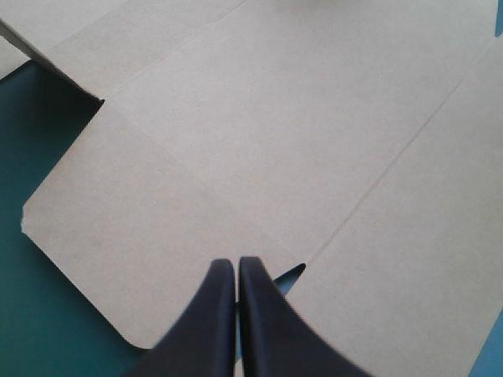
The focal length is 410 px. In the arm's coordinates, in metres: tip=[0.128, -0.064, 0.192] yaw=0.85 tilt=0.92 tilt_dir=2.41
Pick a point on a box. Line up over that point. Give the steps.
Box: pixel (302, 124)
Where the gripper would land: (233, 362)
Offset right in the picture ~ 0.061 m
Offset up in the picture ~ 0.180 m
Picture right, in the arm's axes = (cos(yaw), sin(yaw)) = (cos(0.85), sin(0.85)) = (0.660, 0.751)
Picture up, in the arm's axes = (-sin(yaw), cos(yaw)) = (-0.751, 0.660)
Move = offset right * picture right + offset up * picture up = 0.061 * (0.660, 0.751) + 0.180 * (-0.751, 0.660) = (-0.095, 0.165) m
Goal = tip + move = (0.128, -0.064) + (-0.095, 0.165) = (0.033, 0.101) m
Distance to move = sqrt((-0.095)**2 + 0.165**2) = 0.190 m
Lined up already (within 0.02 m)? 0.190 >= 0.02, so no
